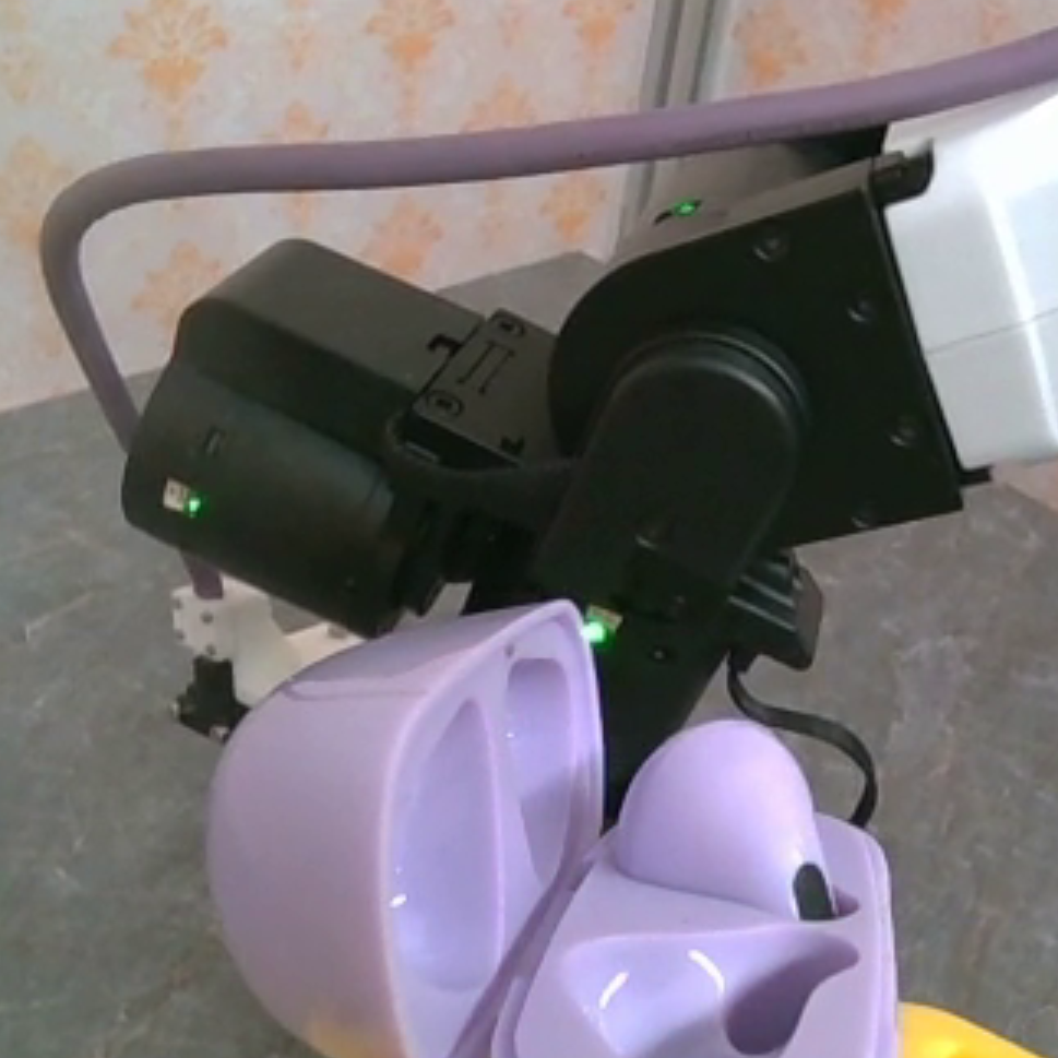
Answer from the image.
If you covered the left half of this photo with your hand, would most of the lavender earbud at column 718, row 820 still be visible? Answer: yes
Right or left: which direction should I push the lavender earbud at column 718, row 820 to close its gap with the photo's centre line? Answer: left
